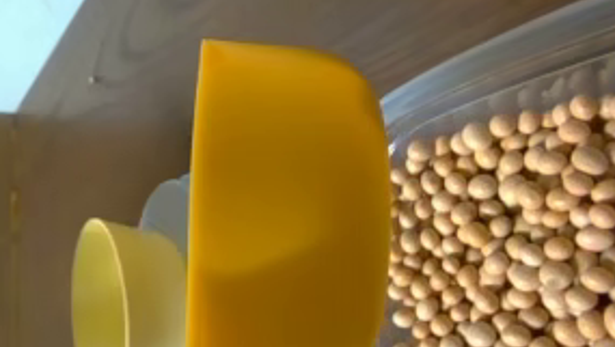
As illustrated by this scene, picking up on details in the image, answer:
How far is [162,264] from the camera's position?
38.6 cm

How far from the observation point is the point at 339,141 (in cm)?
11.5

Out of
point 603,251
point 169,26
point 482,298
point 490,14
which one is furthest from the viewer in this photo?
point 169,26

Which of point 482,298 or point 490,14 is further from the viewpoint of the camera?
point 490,14

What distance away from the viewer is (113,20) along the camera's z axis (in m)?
0.67

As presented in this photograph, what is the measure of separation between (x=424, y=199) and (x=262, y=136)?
10.7 centimetres

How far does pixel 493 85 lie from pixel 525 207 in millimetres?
31

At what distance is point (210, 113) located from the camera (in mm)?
111

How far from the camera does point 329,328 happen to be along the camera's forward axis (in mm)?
111

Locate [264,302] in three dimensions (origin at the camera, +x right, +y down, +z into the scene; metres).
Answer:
(-0.007, 0.020, 0.107)

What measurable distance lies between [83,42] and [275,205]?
711mm

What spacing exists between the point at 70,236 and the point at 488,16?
0.63 metres

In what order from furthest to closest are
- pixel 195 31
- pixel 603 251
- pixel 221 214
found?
pixel 195 31 > pixel 603 251 > pixel 221 214

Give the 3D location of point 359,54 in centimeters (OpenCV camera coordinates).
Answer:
(2.2, -5.4, 33.8)

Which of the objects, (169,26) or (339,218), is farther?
(169,26)

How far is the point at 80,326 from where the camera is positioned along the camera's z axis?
0.45 m

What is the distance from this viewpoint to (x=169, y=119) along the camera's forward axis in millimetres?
536

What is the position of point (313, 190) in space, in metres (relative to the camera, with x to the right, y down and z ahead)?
(0.001, 0.003, 0.112)

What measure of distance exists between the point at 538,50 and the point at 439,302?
0.08m

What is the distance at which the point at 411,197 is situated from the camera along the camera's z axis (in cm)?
21.2

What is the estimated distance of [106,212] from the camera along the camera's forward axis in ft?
2.20

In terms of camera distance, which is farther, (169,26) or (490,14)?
(169,26)
